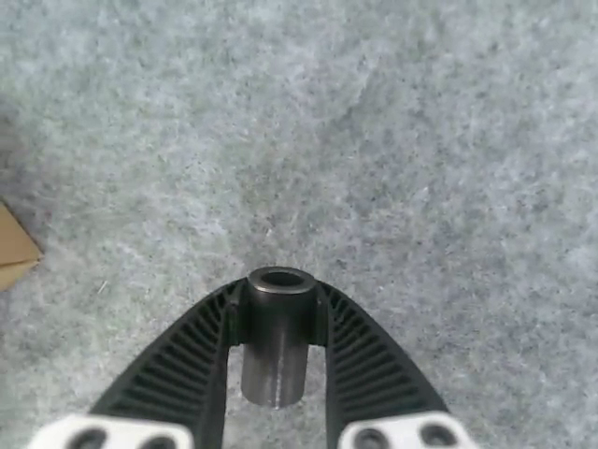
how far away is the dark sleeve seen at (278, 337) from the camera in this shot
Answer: About 11.5 cm.
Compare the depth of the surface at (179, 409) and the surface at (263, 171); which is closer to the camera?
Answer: The surface at (179, 409).
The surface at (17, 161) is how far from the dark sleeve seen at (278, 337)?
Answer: About 11.2 cm.
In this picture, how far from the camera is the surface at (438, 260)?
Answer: About 13.9 cm.
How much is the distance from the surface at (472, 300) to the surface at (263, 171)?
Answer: About 8.1 cm.
